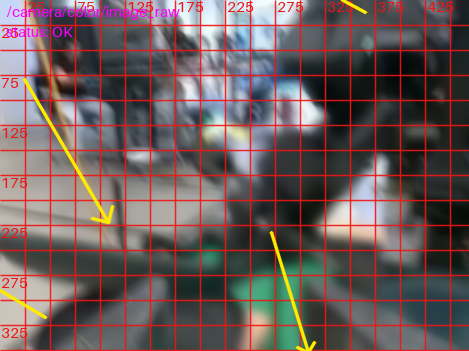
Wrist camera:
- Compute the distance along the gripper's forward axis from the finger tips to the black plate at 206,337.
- 28.0 cm
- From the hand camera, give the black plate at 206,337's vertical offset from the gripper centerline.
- down 19.5 cm
